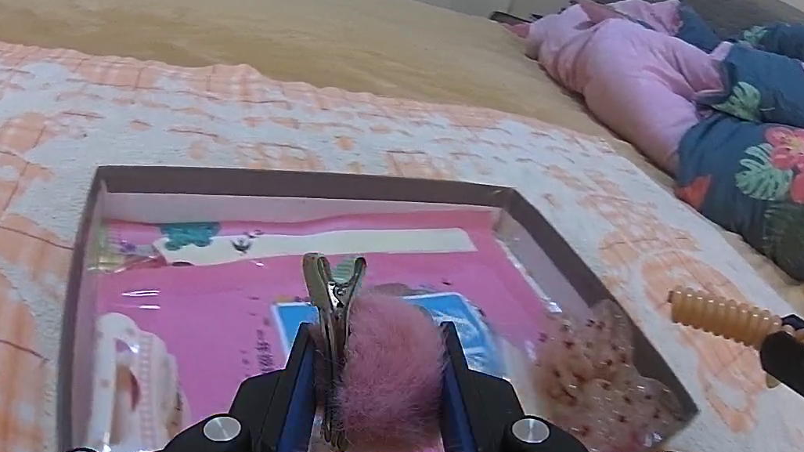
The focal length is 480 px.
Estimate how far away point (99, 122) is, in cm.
34.3
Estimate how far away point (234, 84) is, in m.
0.467
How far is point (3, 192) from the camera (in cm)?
24.3
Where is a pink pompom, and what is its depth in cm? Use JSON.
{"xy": [394, 369], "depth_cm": 9.7}
